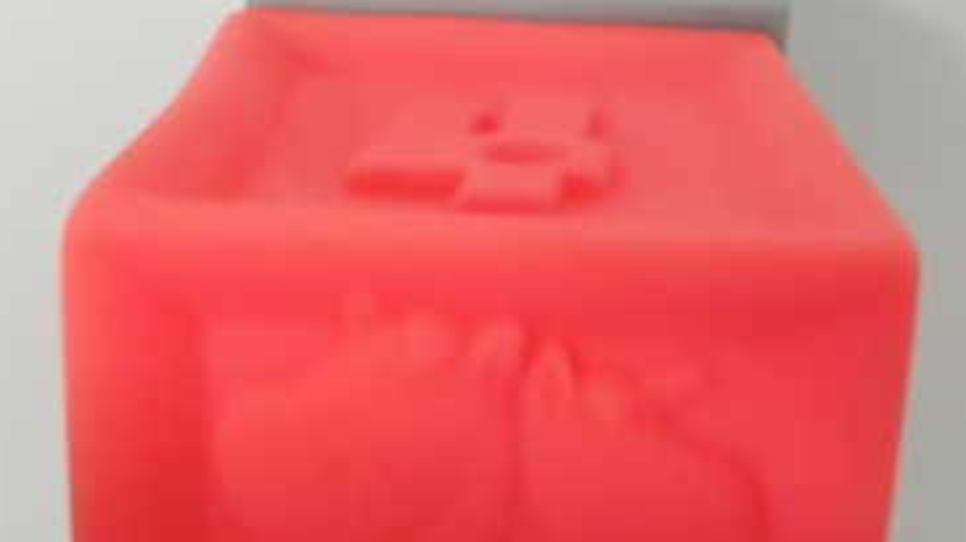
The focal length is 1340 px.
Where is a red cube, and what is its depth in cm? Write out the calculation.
Pixel: (488, 334)
Edges: (67, 363), (906, 363)
Size in the image = 906 - 67 = 839 px
Real size ≈ 5.3 cm
Distance = focal length * real size / size in the image = 1340 * 5.3 / 839 = 8.5 cm
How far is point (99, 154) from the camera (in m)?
0.194
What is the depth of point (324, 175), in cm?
9.6
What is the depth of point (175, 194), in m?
0.087
